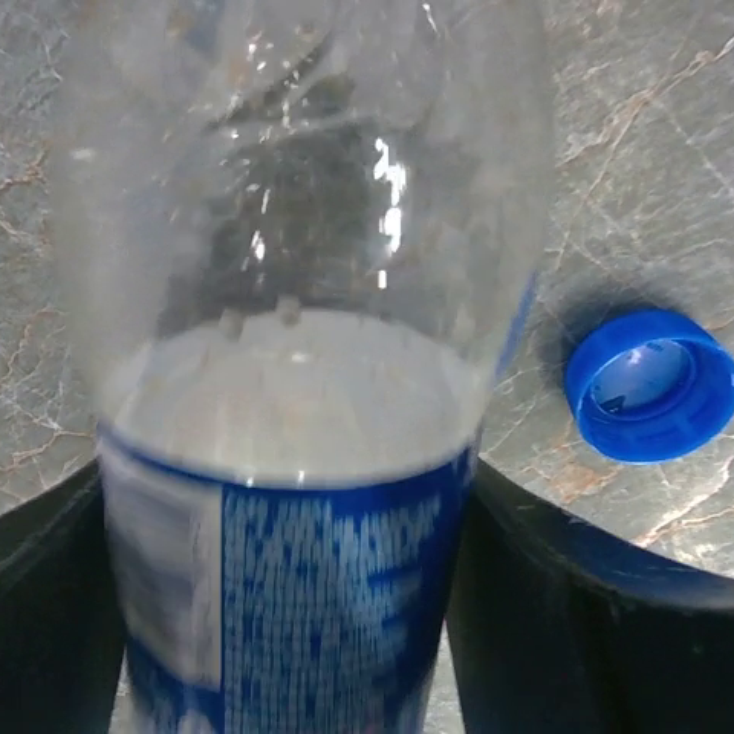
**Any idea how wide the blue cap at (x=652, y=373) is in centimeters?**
Somewhere near 3.0 centimetres.

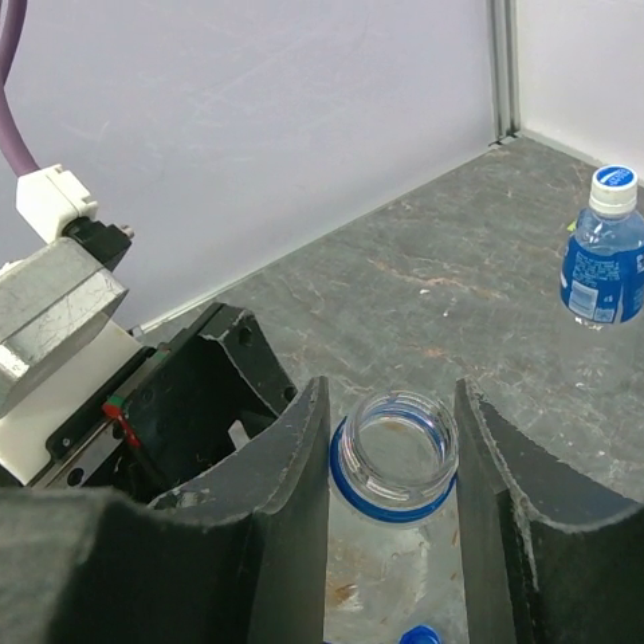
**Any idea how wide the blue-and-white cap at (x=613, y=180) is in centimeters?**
Somewhere near 2.9 centimetres.

